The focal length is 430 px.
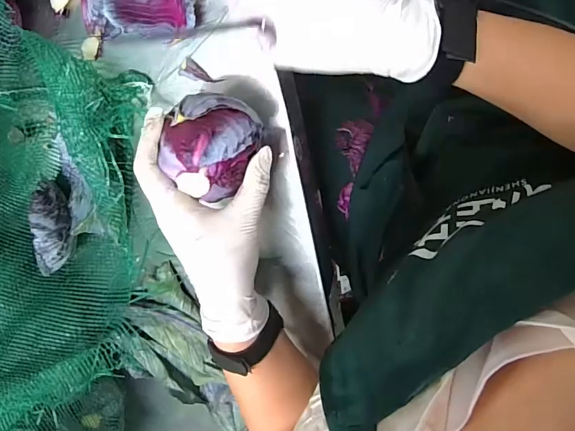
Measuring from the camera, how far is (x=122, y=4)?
345 mm

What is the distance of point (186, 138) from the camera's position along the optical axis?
29.1 cm

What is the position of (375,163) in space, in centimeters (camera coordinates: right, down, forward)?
(9.8, -5.6, 46.7)

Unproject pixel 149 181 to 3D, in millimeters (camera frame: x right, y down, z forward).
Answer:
(-100, -23, 299)

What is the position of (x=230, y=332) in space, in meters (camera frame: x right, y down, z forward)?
(-0.043, 0.093, 0.326)

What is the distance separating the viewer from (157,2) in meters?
0.351

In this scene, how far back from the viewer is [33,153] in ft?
1.495

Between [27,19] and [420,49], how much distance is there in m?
0.437

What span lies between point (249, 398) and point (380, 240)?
21.4 cm

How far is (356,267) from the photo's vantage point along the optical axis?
0.477 metres

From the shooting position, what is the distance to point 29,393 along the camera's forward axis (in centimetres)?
40.5

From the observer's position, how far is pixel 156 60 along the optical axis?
37.9cm

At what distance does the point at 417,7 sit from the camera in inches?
9.23

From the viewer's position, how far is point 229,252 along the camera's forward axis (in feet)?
1.001

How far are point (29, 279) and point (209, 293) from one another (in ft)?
0.934
